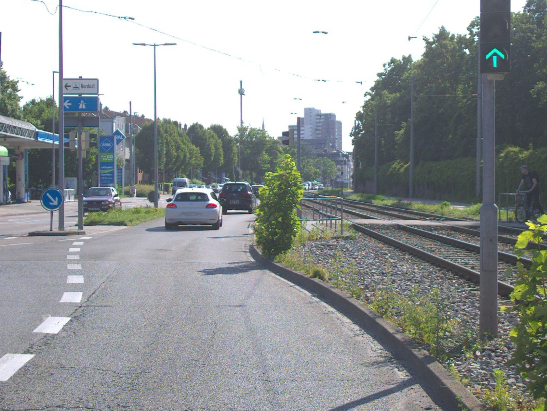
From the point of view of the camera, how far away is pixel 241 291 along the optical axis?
16.6 m

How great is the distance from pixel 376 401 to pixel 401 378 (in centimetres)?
113

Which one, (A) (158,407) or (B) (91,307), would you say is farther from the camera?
(B) (91,307)

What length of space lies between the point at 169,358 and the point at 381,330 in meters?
2.43

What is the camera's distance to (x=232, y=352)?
35.6 feet

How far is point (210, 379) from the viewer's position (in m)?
9.28

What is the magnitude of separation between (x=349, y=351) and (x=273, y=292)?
19.2 ft

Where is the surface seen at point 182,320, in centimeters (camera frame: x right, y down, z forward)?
(-103, 128, 1325)

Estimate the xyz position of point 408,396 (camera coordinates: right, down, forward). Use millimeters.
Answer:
(1006, 1411, 8735)

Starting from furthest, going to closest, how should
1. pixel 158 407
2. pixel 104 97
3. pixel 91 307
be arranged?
pixel 104 97 > pixel 91 307 > pixel 158 407

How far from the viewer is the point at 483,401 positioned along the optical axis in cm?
802

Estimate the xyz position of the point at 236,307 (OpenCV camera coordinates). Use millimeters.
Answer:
(-458, 1269, 14645)

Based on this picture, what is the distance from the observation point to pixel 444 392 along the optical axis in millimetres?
8495

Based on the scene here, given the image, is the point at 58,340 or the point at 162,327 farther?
the point at 162,327

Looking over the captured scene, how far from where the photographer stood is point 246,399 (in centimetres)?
846

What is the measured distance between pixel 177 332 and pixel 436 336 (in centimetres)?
320

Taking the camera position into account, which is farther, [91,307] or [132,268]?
[132,268]

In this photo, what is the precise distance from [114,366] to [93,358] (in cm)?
56

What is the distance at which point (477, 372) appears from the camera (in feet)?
30.7

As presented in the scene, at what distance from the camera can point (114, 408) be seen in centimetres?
811

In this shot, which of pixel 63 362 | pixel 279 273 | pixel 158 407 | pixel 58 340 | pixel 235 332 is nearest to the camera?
pixel 158 407

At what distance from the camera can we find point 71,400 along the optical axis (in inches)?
326

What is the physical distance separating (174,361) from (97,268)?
433 inches
